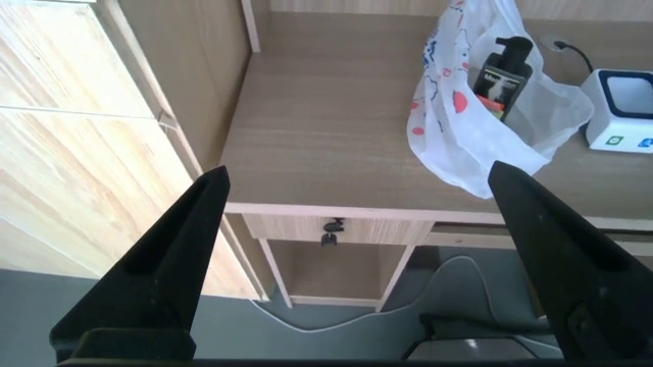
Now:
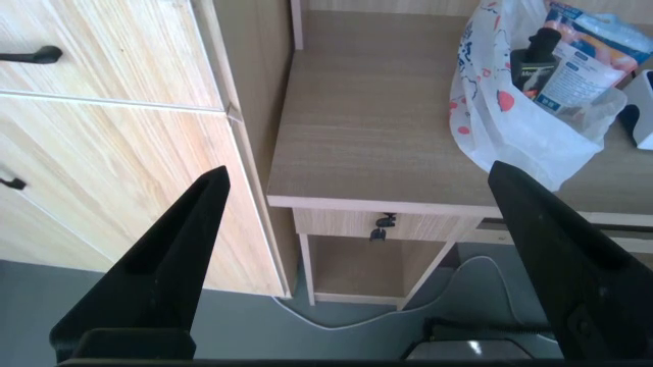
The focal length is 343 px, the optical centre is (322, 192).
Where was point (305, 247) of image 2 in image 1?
[268, 251]
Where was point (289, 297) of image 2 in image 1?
[266, 300]
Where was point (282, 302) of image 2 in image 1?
[259, 305]
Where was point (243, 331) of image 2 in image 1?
[220, 335]
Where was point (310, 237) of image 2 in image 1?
[270, 241]
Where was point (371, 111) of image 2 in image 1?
[325, 114]
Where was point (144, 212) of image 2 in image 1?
[102, 218]
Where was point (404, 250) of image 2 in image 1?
[379, 253]
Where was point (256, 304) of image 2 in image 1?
[234, 307]
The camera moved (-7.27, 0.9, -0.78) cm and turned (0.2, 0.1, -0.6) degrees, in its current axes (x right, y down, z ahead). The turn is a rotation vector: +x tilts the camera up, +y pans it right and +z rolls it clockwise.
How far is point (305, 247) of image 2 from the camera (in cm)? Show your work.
Same point in image 1: (268, 251)
Lens distortion: small
Without the rotation = (268, 251) rotated by (-0.2, -0.1, 0.6) degrees = (267, 252)
Shift in x = 267 - 305 = -38 px
Pixels from centre = 267 - 322 = -55 px
Depth = (focal length × move right - pixels from centre × move ahead) / shift = (343 × (-7.27) - (-55) × (-0.78)) / (-38) = (-2493.61 - 42.9) / (-38) = -2536.51 / (-38) = 66.8 cm
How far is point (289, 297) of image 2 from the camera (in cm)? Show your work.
Same point in image 1: (266, 300)
Lens distortion: small
Without the rotation = (266, 300) rotated by (-0.2, -0.1, 0.6) degrees = (264, 301)
Shift in x = 264 - 289 = -25 px
Pixels from centre = 264 - 322 = -58 px
Depth = (focal length × move right - pixels from centre × move ahead) / shift = (343 × (-7.27) - (-58) × (-0.78)) / (-25) = (-2493.61 - 45.24) / (-25) = -2538.85 / (-25) = 101.6 cm
